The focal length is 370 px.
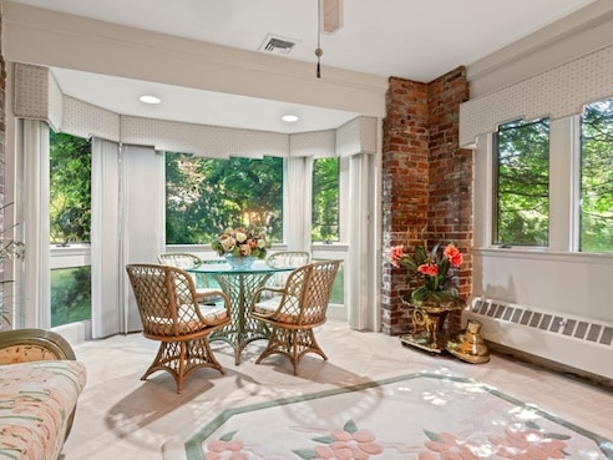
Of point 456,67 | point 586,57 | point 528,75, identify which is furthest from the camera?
point 456,67

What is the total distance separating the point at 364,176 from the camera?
4.10 meters

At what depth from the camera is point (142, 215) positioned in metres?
4.09

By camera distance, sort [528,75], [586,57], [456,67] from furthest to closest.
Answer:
[456,67] → [528,75] → [586,57]

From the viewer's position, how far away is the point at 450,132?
375 cm

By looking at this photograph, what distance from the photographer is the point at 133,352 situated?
11.1 ft

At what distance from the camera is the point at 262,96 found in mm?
3401

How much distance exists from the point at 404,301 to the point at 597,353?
5.20 ft

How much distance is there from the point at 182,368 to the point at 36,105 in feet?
7.35

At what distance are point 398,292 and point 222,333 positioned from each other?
185 cm

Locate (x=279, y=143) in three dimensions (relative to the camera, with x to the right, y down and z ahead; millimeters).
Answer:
(-346, -1105, 4725)

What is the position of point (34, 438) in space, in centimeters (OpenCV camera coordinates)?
(-87, 67, 117)

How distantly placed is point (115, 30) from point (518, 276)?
12.8 feet

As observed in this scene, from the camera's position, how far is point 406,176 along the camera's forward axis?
12.9 ft

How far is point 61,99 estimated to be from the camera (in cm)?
324

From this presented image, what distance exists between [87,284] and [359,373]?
290 centimetres

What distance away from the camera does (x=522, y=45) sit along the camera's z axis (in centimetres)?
307

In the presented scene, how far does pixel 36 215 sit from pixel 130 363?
4.63ft

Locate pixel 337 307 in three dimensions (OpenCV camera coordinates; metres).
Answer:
(0.38, 0.97, 4.62)

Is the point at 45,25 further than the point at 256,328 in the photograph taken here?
No

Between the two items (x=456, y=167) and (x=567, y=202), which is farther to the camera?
(x=456, y=167)

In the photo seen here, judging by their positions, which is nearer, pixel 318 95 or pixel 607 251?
pixel 607 251

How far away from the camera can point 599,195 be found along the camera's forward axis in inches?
109
